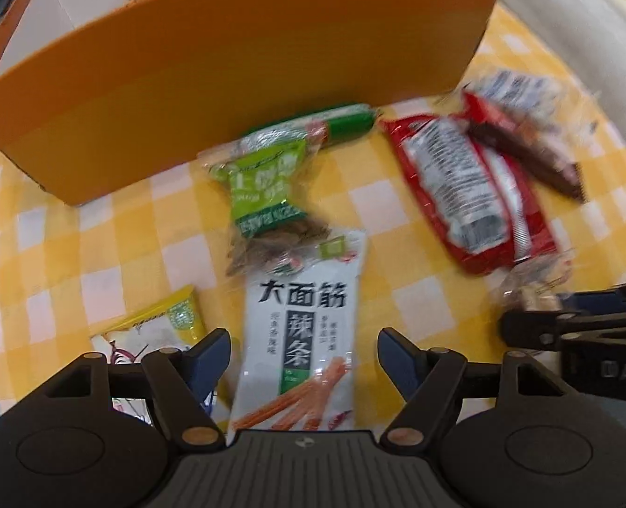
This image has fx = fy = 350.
Prompt: What's the depth of point (124, 87) in this frame? (Unit: mm) Use a full sentence.
Response: The estimated depth of point (124, 87) from the camera is 130 millimetres.

Prompt: Distance from camera: which is greater, point (191, 432) or point (293, 0)? Use a full sentence.
Response: In terms of distance to the camera, between point (191, 432) and point (293, 0) the larger belongs to point (293, 0).

Prompt: I'd like the distance from the camera to point (415, 116). (Unit: mm) Use a full sentence.
Response: Point (415, 116) has a depth from the camera of 205 millimetres.

Prompt: I need to know which is nearer the camera, point (589, 334) or point (550, 260). Use a full sentence.
Response: Looking at point (589, 334) and point (550, 260), the camera sits closer to point (589, 334).

Prompt: How far is point (95, 199) from me, looking through this camera? (Unit: mm) Use a full sentence.
Response: The picture puts point (95, 199) at a depth of 193 millimetres.

Prompt: Find the real distance, not the image one, between point (191, 432) and point (95, 199). (Unit: mm) Use a full sentence.
Response: The distance of point (191, 432) from point (95, 199) is about 191 millimetres.

Prompt: How much distance lies between point (589, 334) and point (550, 260), point to point? (Unit: mm) Use a full sentence.
Response: The estimated distance from point (550, 260) to point (589, 334) is 75 millimetres.

